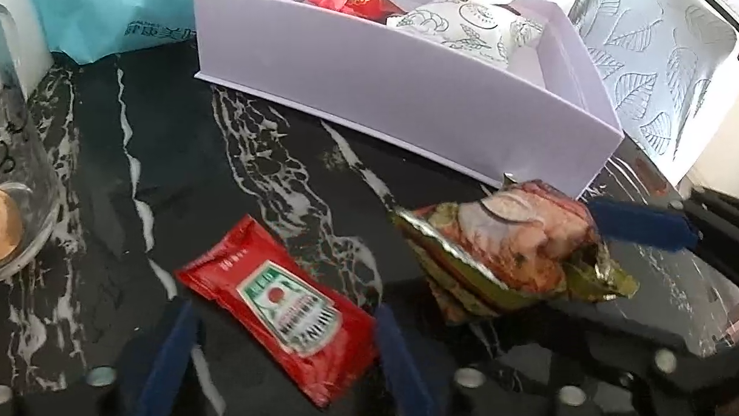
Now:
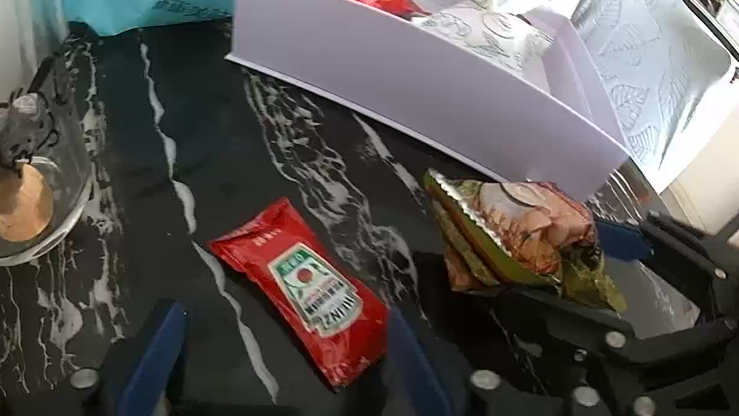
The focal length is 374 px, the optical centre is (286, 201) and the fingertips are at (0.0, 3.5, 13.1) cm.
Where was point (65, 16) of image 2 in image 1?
[46, 47]
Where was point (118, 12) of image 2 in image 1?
[92, 40]
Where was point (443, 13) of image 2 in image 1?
[419, 10]
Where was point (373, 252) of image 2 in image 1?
[333, 264]
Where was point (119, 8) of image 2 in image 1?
[92, 36]
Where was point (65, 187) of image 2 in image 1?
[37, 210]
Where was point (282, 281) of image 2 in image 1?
[252, 303]
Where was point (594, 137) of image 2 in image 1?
[588, 124]
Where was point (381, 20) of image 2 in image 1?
[348, 24]
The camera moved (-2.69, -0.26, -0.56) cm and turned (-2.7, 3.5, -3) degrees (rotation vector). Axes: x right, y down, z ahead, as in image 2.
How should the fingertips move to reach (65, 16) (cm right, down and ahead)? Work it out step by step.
In image 1: (46, 47)
Lens distortion: too large to triangulate
Depth ≈ 20.6 cm
Right of the camera ≈ -15.6 cm
Down from the camera ≈ -13.1 cm
Offset = (right, down, depth) - fingertips = (-15.6, -13.1, 20.6) - (0.0, 3.5, 13.1) = (-15.6, -16.6, 7.5) cm
Is that point where the fingertips would close? no
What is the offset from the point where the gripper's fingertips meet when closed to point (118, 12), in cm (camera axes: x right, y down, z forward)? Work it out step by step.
In image 1: (92, 40)
Lens distortion: too large to triangulate
Depth ≈ 19.9 cm
Right of the camera ≈ -10.8 cm
Down from the camera ≈ -12.1 cm
Offset = (right, down, depth) - fingertips = (-10.8, -12.1, 19.9) - (0.0, 3.5, 13.1) = (-10.8, -15.6, 6.8) cm
Is that point where the fingertips would close? no
